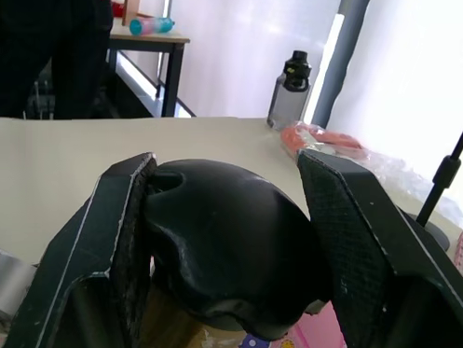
[request] How wide must the gripper open to fit around the black T-handle?
[reply] 4.4 cm
